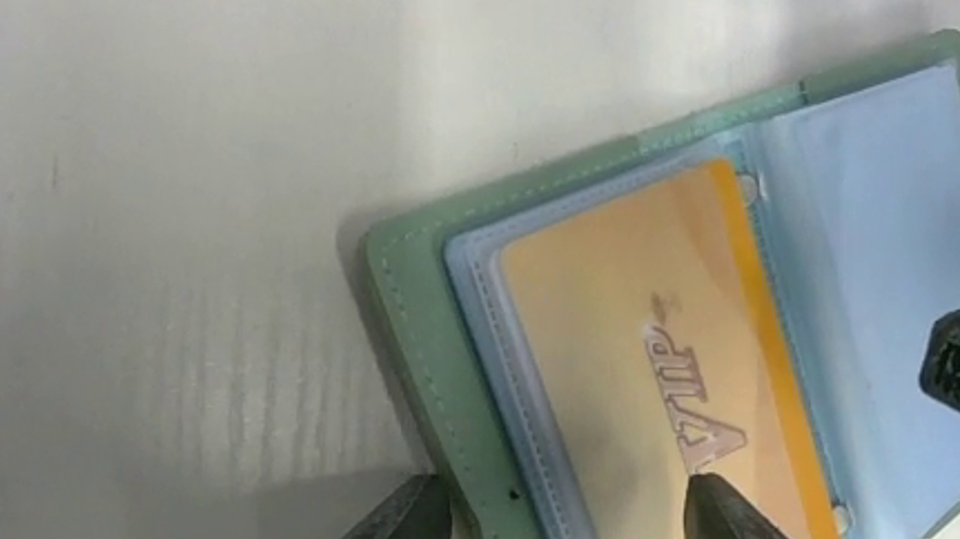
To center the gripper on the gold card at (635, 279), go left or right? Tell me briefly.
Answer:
Right, as far as I can tell.
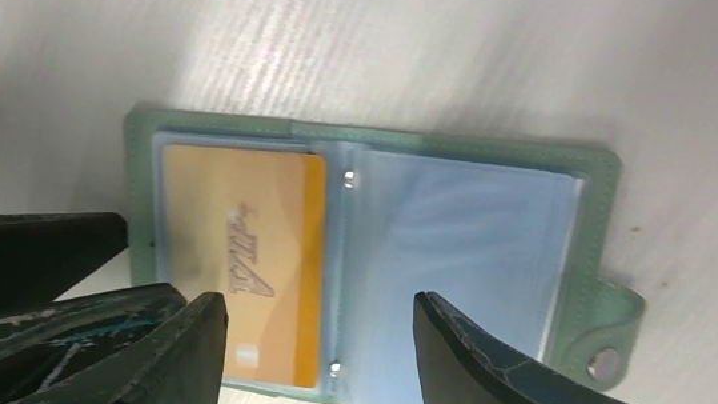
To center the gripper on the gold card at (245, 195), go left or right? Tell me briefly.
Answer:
Left, as far as I can tell.
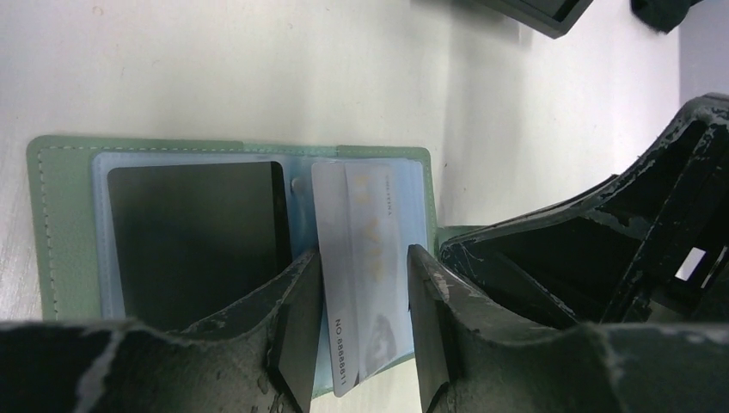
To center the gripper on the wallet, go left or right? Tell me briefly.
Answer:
Left, as far as I can tell.
